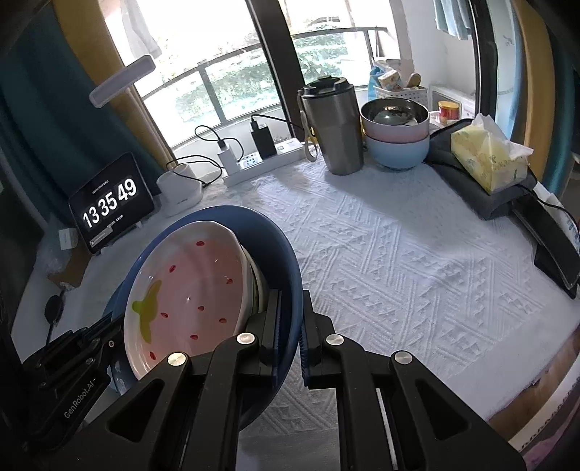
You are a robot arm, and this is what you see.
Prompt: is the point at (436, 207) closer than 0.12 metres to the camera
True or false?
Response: False

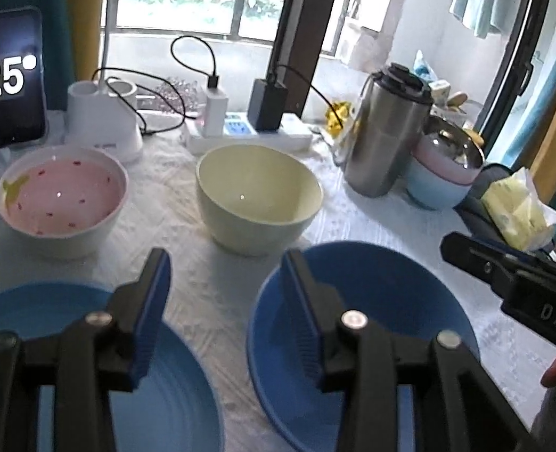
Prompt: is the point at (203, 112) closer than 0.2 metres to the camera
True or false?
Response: False

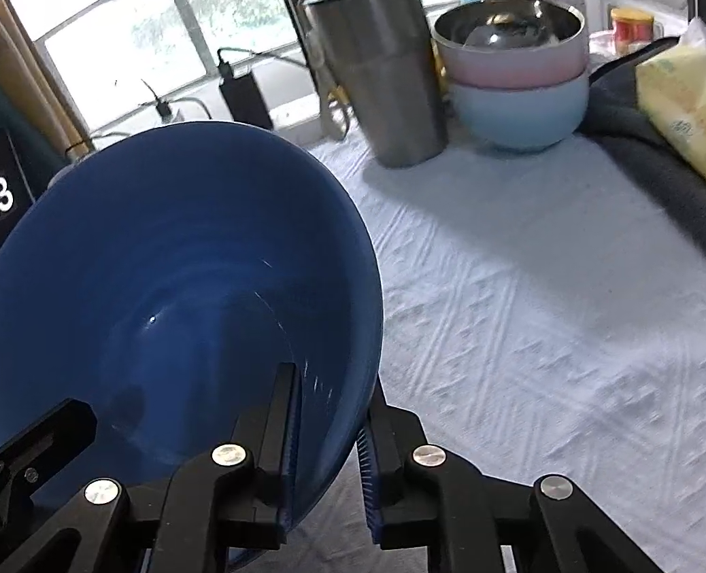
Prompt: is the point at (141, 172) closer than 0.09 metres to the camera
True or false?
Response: False

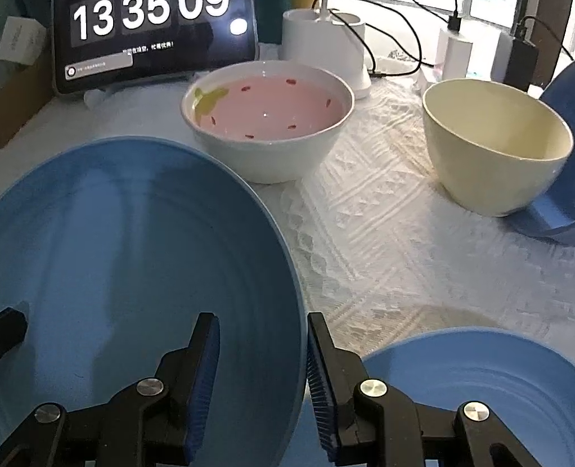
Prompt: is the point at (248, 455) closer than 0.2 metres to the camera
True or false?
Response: True

